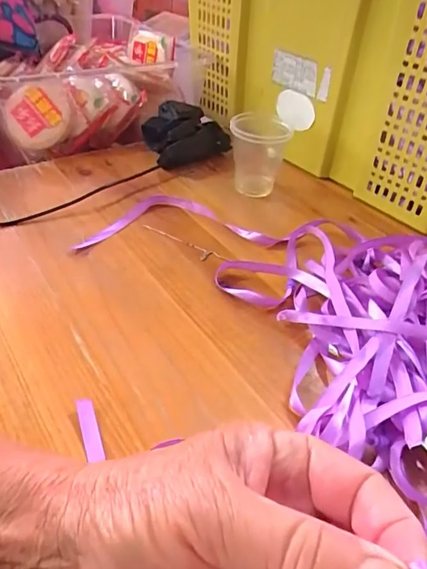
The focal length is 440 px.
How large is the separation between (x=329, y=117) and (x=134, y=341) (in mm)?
365

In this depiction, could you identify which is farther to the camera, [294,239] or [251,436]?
[294,239]

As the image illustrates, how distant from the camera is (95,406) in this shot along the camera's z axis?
286 millimetres

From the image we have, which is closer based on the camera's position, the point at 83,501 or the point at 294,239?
the point at 83,501

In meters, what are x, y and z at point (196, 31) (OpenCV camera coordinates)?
(-0.025, -0.384, 0.664)

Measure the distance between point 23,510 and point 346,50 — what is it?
19.60 inches

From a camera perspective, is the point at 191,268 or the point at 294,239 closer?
the point at 191,268

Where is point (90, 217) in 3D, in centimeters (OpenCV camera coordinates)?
(-13.2, -7.2, 47.0)

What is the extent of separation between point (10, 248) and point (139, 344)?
176 mm

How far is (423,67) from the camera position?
40.5cm

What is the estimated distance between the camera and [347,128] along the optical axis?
518 millimetres

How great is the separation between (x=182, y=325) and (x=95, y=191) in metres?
0.208

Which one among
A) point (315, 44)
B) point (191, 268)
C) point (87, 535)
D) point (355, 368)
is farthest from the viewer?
point (315, 44)

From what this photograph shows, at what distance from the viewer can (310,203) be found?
1.741 ft

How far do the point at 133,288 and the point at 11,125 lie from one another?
314mm

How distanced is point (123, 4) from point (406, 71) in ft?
4.875

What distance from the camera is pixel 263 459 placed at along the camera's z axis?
0.517ft

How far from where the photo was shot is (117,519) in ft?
0.460

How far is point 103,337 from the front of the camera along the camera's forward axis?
0.330m

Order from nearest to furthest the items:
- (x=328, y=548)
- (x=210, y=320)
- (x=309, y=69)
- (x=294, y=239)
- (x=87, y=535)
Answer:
1. (x=328, y=548)
2. (x=87, y=535)
3. (x=210, y=320)
4. (x=294, y=239)
5. (x=309, y=69)

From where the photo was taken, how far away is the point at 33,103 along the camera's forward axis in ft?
1.804

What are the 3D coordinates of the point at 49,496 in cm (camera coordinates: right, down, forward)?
(-6.1, 7.9, 16.4)

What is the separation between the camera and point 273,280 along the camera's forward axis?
1.282 ft
